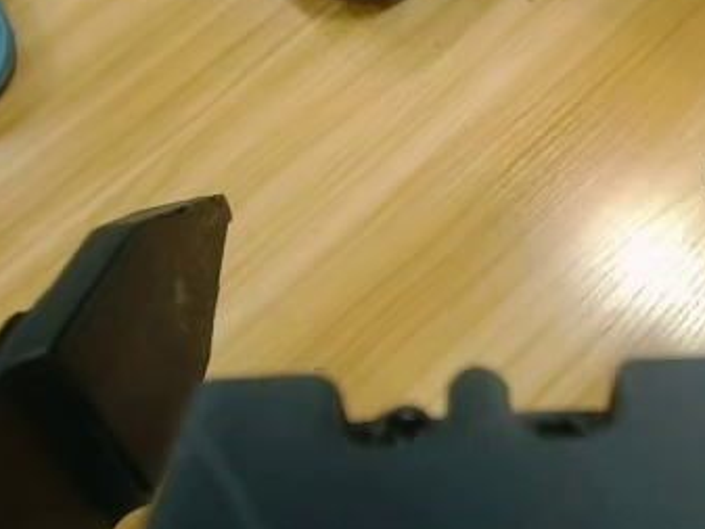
depth at the point at column 199, row 233: 117 millimeters
more distant of the point at column 189, row 343 / the point at column 666, row 350: the point at column 666, row 350
point-to-point distance the point at column 666, row 350–the point at column 189, row 343: 234 millimeters
the point at column 350, row 72 depth from viewpoint: 315 millimeters
measured depth of the point at column 308, row 72: 318 millimeters
the point at column 352, row 11 distance from lens: 322 millimeters
